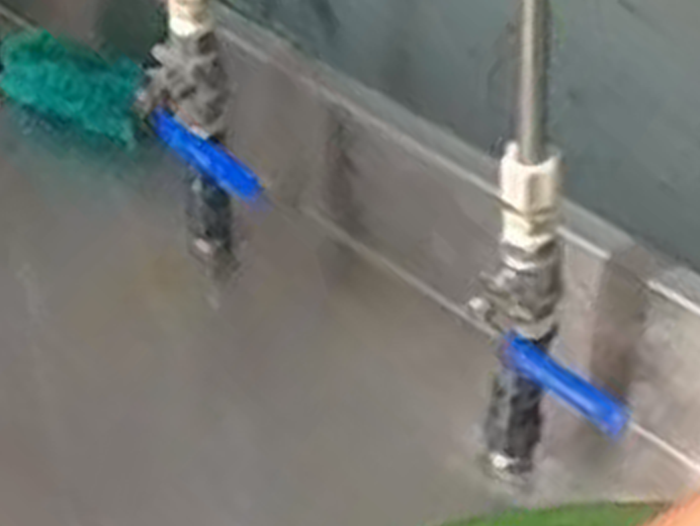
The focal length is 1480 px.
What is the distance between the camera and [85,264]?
3.574ft

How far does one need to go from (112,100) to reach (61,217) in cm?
12.9

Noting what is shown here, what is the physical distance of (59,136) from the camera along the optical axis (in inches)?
40.69

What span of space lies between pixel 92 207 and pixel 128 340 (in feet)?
0.346

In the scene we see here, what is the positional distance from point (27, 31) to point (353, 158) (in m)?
0.269

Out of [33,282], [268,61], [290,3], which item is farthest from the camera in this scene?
[33,282]

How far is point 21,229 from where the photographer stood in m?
1.129

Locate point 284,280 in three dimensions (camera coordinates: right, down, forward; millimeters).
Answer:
(-42, 11, 935)

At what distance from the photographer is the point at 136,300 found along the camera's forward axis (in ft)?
3.508

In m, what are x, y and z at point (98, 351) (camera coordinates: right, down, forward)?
(-0.192, 0.067, 1.114)

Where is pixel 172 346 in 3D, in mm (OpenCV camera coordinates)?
(-130, 62, 1080)

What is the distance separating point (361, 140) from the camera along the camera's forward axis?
2.917ft

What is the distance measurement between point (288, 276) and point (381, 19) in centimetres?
17.0

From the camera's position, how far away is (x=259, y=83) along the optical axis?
872 mm

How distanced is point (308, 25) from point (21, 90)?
209 mm

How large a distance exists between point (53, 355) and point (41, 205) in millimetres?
130

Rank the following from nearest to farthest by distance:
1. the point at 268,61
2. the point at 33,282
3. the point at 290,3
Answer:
the point at 268,61 → the point at 290,3 → the point at 33,282

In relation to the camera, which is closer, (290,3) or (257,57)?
(257,57)

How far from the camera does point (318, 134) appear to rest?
2.898ft

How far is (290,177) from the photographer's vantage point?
2.934 feet

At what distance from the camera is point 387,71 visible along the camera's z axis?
0.920m

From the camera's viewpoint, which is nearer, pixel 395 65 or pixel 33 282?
pixel 395 65

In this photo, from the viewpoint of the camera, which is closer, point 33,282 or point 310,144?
point 310,144
